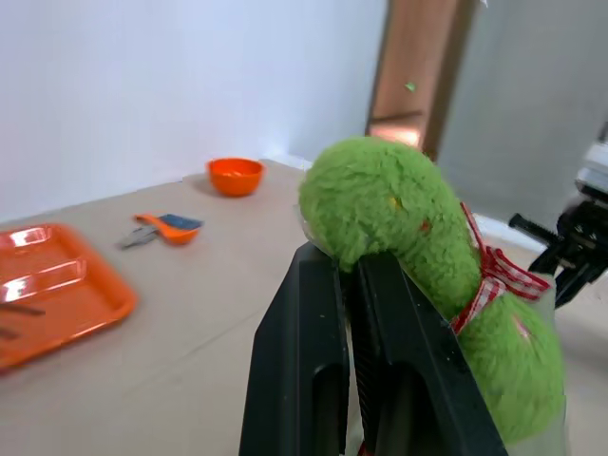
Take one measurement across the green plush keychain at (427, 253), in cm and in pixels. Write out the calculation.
Physical size ≈ 8.8 cm
Edge pixels: (328, 147), (565, 400)
Size in the image = √((565 − 328)² + (400 − 147)²) = 347 px
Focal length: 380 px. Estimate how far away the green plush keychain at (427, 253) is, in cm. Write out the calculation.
Distance = focal length × physical size ÷ size in the image = 380 × 8.8 ÷ 347 = 9.6 cm
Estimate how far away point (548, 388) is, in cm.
9.1
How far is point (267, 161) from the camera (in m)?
0.903
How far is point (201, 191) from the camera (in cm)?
70.5
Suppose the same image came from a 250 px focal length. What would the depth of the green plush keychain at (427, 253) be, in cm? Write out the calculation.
Distance = focal length × physical size ÷ size in the image = 250 × 8.8 ÷ 347 = 6.3 cm
